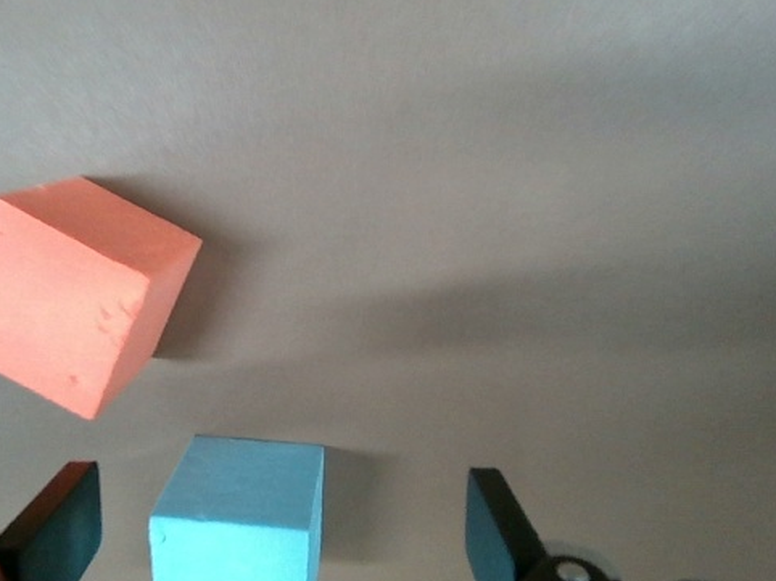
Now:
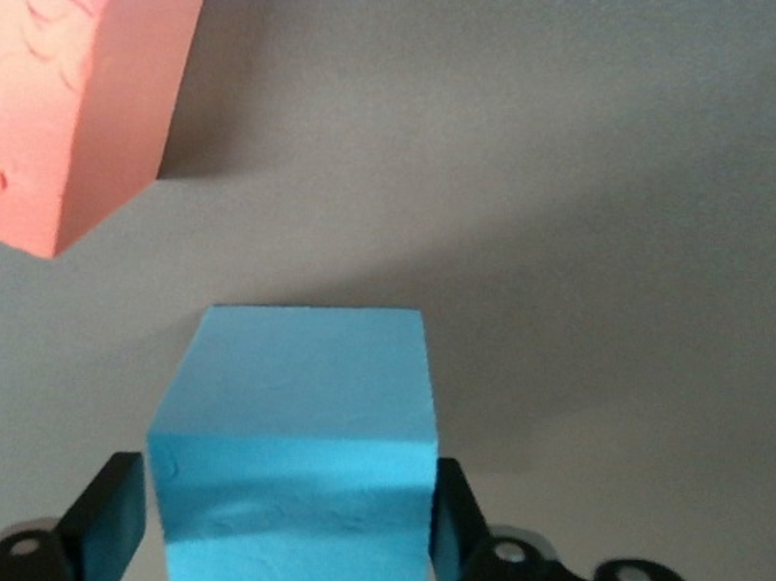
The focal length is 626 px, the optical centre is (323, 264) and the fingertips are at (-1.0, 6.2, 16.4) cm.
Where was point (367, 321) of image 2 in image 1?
[288, 452]
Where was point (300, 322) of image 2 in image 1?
[247, 451]
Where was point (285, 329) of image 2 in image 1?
[237, 455]
